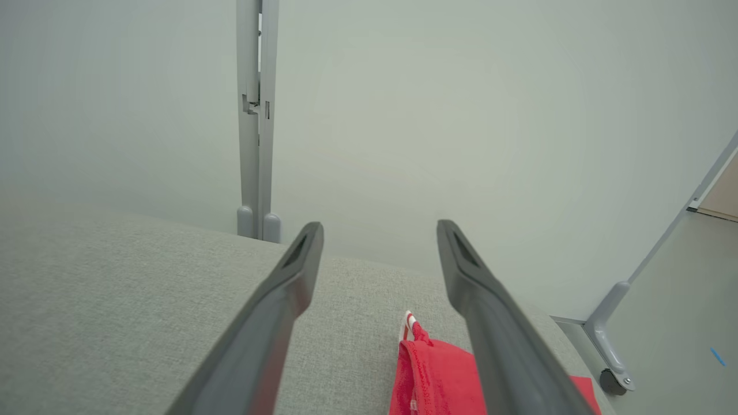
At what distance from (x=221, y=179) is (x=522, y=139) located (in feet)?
2.27

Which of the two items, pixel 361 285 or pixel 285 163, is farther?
pixel 285 163

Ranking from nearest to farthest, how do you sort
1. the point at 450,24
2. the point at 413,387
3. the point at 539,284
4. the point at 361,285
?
the point at 413,387, the point at 361,285, the point at 450,24, the point at 539,284

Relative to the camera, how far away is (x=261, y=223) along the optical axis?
729 millimetres

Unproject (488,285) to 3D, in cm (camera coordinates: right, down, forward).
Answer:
(3.3, 2.2, 7.9)

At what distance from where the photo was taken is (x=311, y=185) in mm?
668

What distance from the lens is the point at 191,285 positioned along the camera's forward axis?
304 millimetres

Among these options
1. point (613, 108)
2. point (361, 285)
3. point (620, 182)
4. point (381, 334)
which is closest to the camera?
point (381, 334)

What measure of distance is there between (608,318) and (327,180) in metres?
0.91

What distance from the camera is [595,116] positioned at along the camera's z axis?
0.57 meters

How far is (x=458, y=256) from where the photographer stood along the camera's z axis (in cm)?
9.0

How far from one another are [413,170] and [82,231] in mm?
559

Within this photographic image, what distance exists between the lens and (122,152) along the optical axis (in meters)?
0.67

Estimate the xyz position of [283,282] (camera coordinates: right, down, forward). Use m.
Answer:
(-0.025, 0.022, 0.083)

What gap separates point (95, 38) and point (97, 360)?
2.242 ft

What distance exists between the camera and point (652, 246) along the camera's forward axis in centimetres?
69.3

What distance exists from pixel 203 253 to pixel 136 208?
55.4 cm

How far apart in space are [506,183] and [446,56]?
0.30 m

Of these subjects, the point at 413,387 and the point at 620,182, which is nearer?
the point at 413,387

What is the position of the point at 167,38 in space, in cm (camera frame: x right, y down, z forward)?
(-40.5, -33.7, 55.3)

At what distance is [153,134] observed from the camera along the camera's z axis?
0.64 m

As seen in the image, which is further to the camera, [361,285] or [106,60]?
[106,60]

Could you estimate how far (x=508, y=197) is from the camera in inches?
25.81
